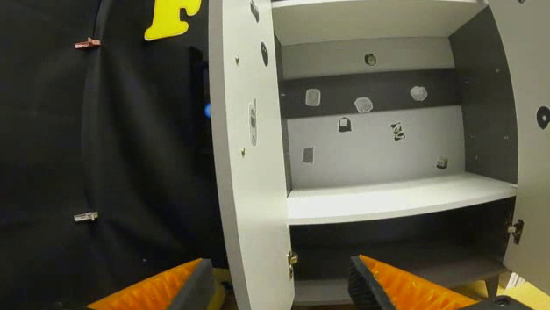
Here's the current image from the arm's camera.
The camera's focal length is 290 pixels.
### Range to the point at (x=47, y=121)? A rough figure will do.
Roughly 70cm

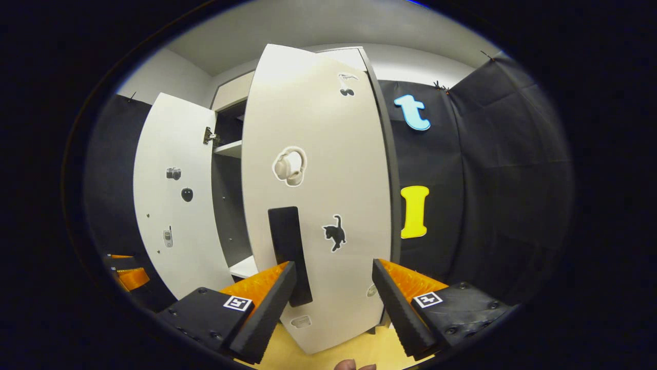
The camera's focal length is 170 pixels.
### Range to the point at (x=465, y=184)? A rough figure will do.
Roughly 76cm

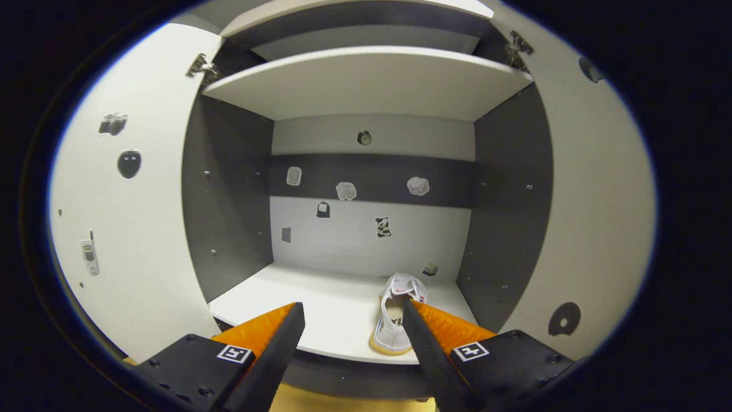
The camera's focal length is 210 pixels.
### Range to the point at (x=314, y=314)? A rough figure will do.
Roughly 31cm

